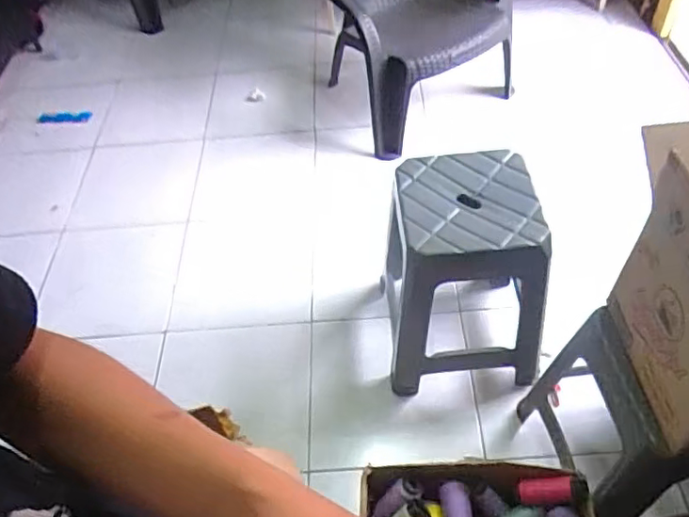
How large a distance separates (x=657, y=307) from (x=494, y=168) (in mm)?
456

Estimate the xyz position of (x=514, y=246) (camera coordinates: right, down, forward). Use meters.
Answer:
(0.305, -0.022, 1.001)

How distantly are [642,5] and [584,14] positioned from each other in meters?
0.225

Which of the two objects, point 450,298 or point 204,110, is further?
point 204,110

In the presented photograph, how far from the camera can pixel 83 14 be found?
2.468 m

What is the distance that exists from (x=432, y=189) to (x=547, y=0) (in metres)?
1.271

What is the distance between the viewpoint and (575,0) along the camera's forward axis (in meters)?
2.098

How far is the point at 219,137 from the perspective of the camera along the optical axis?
2069 millimetres

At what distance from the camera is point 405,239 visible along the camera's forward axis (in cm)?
107.6

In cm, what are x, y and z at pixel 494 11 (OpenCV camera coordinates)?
(44.9, -73.6, 168.7)

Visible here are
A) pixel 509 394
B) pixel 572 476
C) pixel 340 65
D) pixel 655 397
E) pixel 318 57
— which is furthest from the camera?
pixel 318 57

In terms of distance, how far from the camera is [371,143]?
1.923 metres

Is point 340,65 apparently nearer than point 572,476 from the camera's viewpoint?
No

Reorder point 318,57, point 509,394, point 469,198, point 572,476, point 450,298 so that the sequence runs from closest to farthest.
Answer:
1. point 572,476
2. point 469,198
3. point 509,394
4. point 450,298
5. point 318,57

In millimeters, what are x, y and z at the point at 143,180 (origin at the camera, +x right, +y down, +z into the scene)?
(-695, -270, 1982)

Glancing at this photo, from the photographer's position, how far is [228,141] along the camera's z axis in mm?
2053

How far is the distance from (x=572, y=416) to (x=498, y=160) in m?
0.631

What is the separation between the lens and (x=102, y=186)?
6.576 feet

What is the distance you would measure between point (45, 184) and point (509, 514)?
1.790 meters

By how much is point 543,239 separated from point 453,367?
42.9 centimetres

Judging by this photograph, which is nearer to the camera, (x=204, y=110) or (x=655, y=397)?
(x=655, y=397)

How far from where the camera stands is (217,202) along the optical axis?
198.8 cm

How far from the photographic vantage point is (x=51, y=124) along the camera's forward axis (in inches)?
79.35
